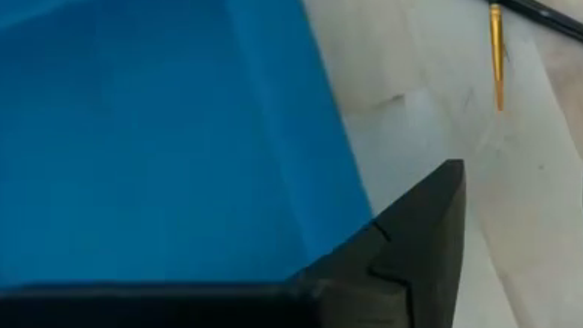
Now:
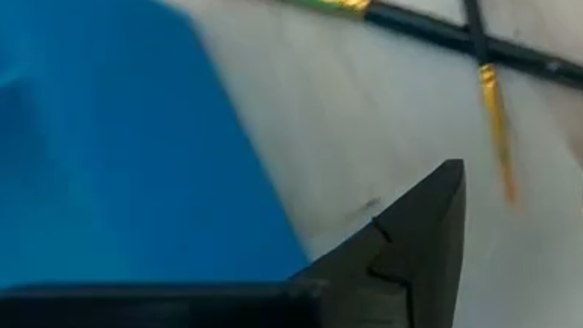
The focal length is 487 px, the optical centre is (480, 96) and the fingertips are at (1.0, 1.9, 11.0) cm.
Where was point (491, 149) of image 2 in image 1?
[491, 69]
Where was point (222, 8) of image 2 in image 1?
out of view
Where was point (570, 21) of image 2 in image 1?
out of view
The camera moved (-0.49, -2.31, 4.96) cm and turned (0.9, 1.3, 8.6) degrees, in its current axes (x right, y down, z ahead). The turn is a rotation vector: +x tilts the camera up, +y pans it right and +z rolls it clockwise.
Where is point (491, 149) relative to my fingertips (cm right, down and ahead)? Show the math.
Match in image 1: (491, 69)
Lens distortion: small
Corrected for the turn = (491, 69) rotated by (-0.9, -1.3, -8.6) degrees = (476, 76)
Parallax in y = 76 - 149 = -73 px
Pixels from centre = 76 - 96 = -20 px
Depth = (focal length * move down - pixels from centre * move ahead) / parallax = (487 * (-2.31) - (-20) * 4.96) / (-73) = (-1124.97 - (-99.2)) / (-73) = -1025.77 / (-73) = 14.1 cm
Right of the camera = (x - centre x) * depth / focal length = (491 - 480) * 14.1 / 487 = 0.3 cm
Down from the camera = (y - centre y) * depth / focal length = (149 - 96) * 14.1 / 487 = 1.5 cm
From the fingertips = (right, down, depth) - fingertips = (0.3, 1.5, 14.1) - (1.0, 1.9, 11.0) = (-0.7, -0.4, 3.1) cm
Would closing now pinch that exact spot? no
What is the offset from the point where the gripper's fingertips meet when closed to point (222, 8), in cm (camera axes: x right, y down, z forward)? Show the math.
Match in image 1: out of view, so can't triangulate
Depth by eye ~ 15.0 cm
Right of the camera = (x - centre x) * depth / focal length = (222 - 480) * 15.0 / 487 = -7.9 cm
Down from the camera = (y - centre y) * depth / focal length = (8 - 96) * 15.0 / 487 = -2.7 cm
From the fingertips = (right, down, depth) - fingertips = (-7.9, -2.7, 15.0) - (1.0, 1.9, 11.0) = (-8.9, -4.6, 4.0) cm
Would closing now pinch that exact spot? no
